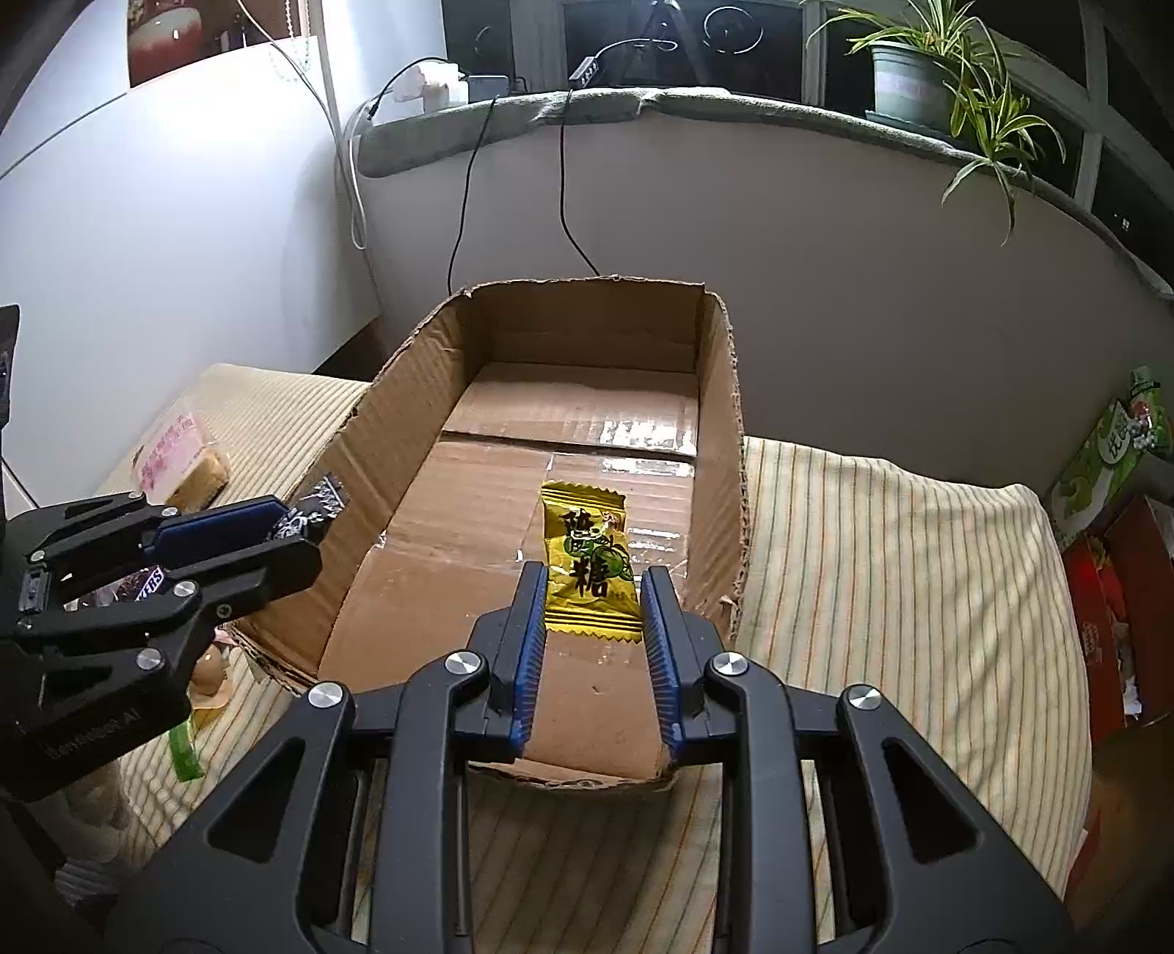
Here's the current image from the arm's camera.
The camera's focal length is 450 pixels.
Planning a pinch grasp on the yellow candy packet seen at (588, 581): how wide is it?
0.023 meters
